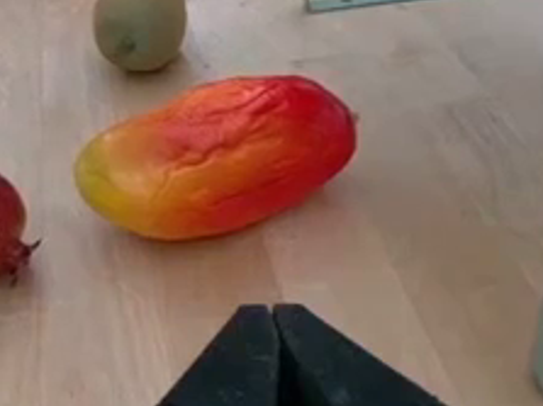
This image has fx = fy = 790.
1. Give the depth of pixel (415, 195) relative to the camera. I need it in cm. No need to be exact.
The depth is 36 cm.
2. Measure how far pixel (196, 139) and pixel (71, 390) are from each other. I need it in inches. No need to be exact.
4 in or so.
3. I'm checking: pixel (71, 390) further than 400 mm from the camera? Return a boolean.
false
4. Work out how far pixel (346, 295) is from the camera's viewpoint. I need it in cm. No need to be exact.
Roughly 31 cm.
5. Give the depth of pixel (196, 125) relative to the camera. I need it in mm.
That's 317 mm.
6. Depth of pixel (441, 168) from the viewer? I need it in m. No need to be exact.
The camera is 0.38 m from pixel (441, 168).
